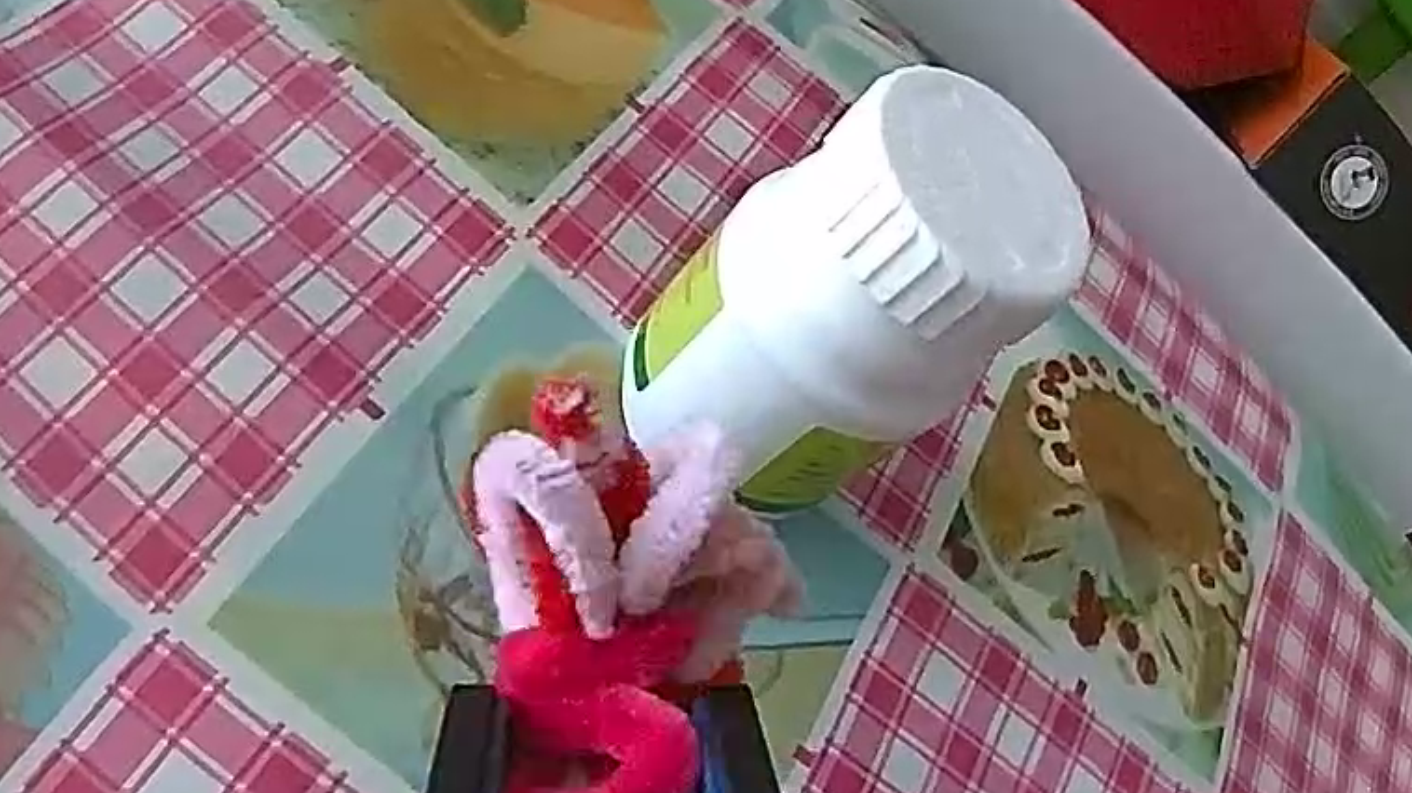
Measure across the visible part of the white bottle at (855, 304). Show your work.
True size ≈ 5.5 cm
Edges: (744, 195), (959, 406)
Size in the image = √((959 - 744)² + (406 - 195)²) = 301 px
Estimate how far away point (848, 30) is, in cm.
34.9
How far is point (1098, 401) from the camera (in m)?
0.319
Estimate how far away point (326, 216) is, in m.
0.244
